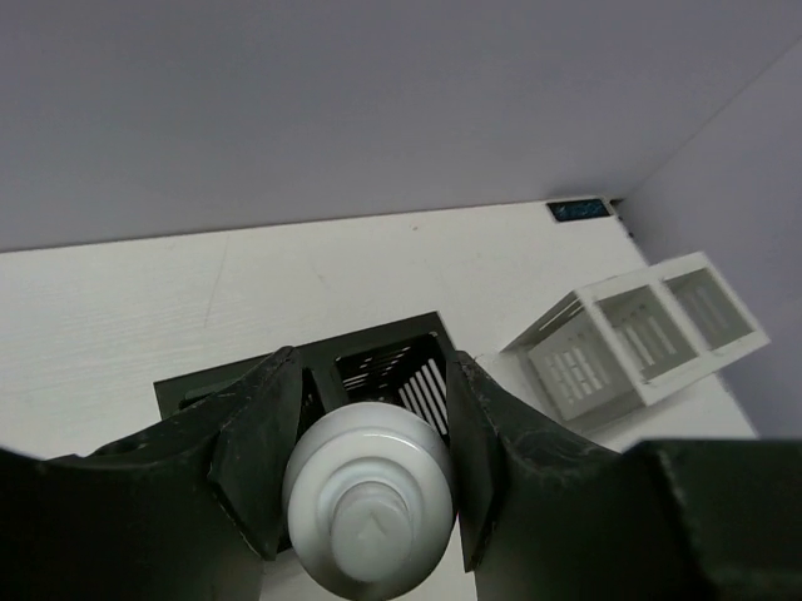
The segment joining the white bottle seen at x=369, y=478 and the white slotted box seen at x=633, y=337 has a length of 43.7 cm.
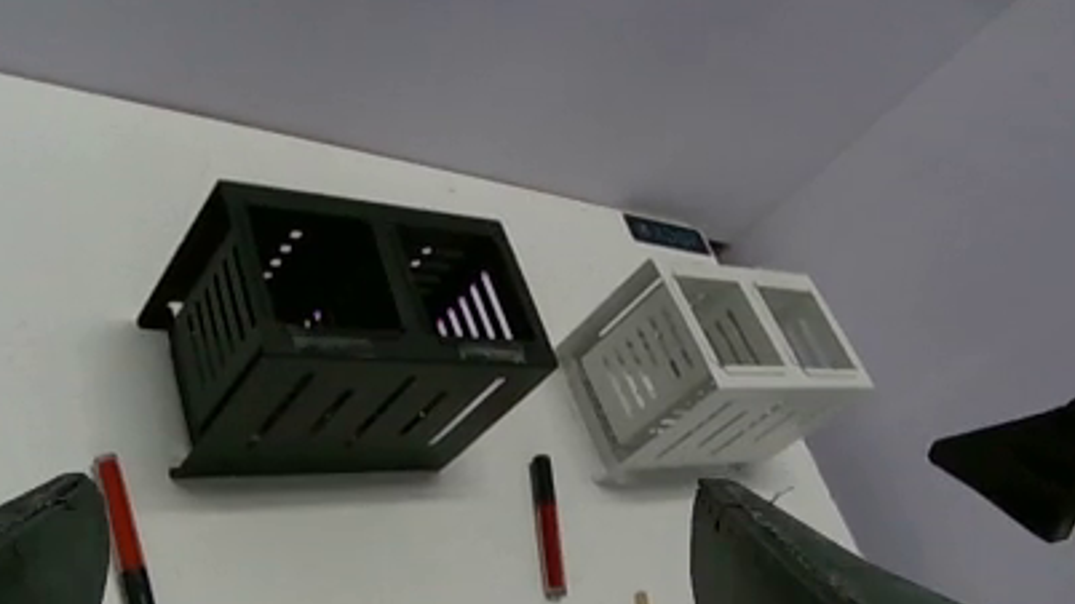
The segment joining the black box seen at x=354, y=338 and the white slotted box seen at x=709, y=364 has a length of 27.5 cm.
